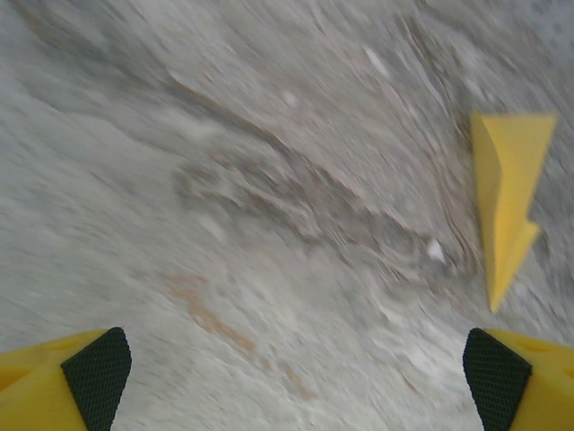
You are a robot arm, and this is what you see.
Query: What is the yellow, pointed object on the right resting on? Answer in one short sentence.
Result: It is resting on a grey, marble-patterned surface.
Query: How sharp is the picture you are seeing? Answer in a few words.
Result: Soft and slightly blurry.
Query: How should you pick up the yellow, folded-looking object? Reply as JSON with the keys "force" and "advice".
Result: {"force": "light", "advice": "pinch it gently across its narrow body and avoid crushing the folds"}
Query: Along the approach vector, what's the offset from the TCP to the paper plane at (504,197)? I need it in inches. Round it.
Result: about 9 in
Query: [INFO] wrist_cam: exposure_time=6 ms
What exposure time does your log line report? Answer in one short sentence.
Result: The log reports an exposure time of 6 ms.
